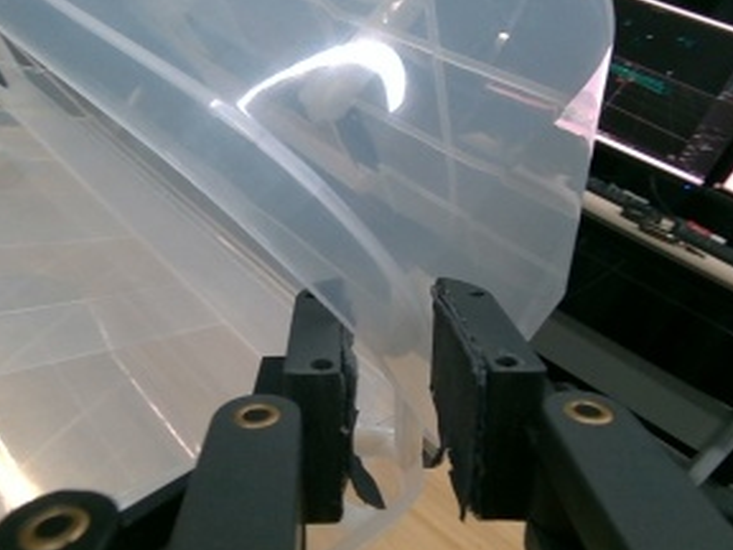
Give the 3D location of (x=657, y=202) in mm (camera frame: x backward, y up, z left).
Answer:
(-1514, 194, -780)

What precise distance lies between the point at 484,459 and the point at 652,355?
6.520 ft

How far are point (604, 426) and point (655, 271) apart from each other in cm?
107.0

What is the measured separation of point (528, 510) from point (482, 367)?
2.2 cm

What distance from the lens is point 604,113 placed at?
1512 millimetres

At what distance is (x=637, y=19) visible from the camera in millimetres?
1433

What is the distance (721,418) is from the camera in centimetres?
148.2

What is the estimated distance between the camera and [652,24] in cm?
142.0

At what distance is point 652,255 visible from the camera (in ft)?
3.37

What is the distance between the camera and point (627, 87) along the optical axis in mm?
1474

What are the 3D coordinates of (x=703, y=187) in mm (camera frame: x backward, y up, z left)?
(-1434, 223, -853)

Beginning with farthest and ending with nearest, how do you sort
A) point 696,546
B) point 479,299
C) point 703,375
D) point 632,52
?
1. point 703,375
2. point 632,52
3. point 479,299
4. point 696,546

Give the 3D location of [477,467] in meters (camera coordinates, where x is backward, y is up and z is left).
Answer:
(-0.080, -0.028, -0.016)

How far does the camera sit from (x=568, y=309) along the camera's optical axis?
1.86 metres

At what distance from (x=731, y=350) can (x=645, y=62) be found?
0.92m

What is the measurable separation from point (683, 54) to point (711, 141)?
225 millimetres

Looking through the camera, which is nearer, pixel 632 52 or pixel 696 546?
pixel 696 546

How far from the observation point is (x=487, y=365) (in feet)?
0.26

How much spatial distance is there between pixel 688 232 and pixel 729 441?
1.855ft

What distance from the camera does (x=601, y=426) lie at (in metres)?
0.07

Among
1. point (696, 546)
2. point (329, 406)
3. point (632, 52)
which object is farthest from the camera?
point (632, 52)

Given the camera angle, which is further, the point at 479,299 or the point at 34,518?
the point at 479,299
